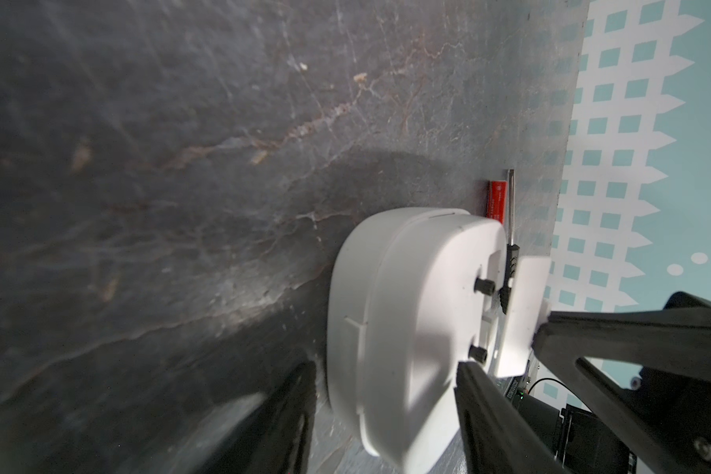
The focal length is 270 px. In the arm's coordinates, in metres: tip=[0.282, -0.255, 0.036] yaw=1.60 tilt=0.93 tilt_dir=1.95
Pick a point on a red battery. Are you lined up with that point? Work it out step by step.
Red battery: at (498, 186)
Spot straight below the gripper: (381, 380)
Error right in the picture ≈ 0.155 m
Error up in the picture ≈ 0.060 m
Picture right, in the arm's axes = (cos(yaw), sin(yaw)) = (cos(1.60), sin(1.60)) = (-0.029, 1.000)
Picture up, in the arm's axes = (-sin(yaw), cos(yaw)) = (-1.000, -0.029)
Move = error right × picture right + error up × picture up = 0.155 × (-0.029, 1.000) + 0.060 × (-1.000, -0.029) = (-0.064, 0.153) m
Goal = tip + move = (0.282, -0.255) + (-0.064, 0.153) = (0.218, -0.102) m
Distance to move = √((-0.064)² + 0.153²) = 0.166 m
Lined up (within 0.02 m)? 0.166 ≥ 0.02, so no
